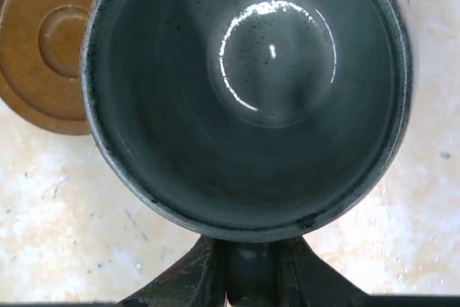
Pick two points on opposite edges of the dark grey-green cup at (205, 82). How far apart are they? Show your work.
Physical size ≈ 8.2 cm
Edges: (82, 82), (413, 82)
Size in the image = 413 - 82 = 331 px
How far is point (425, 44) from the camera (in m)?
0.235
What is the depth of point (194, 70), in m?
0.122
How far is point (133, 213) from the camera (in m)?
0.258
